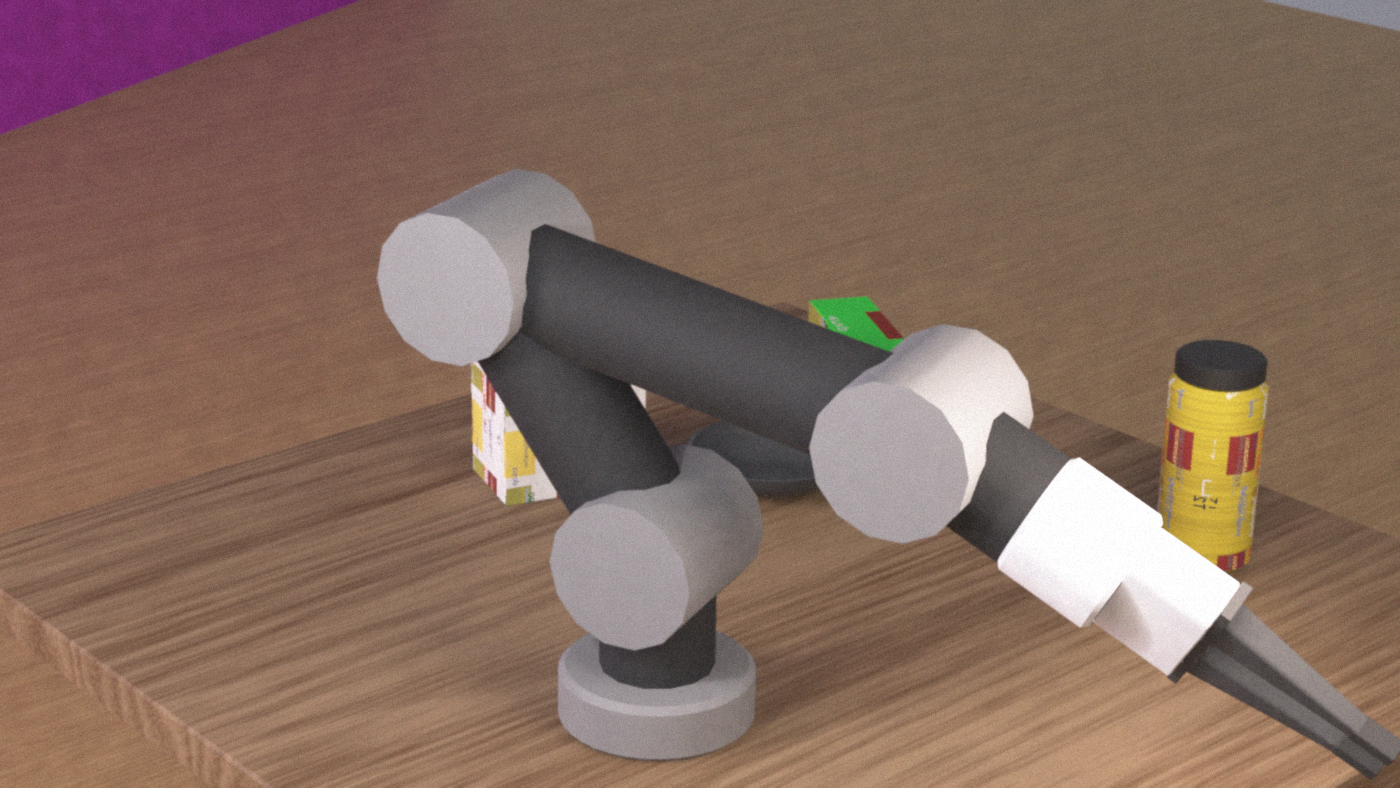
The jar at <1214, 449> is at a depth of 5.2ft.
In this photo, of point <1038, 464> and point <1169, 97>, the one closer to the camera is point <1038, 464>.
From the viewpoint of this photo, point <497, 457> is 5.6ft away.
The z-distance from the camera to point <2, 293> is 14.5ft.
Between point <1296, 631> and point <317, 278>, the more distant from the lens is point <317, 278>.
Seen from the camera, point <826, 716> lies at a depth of 4.8ft.
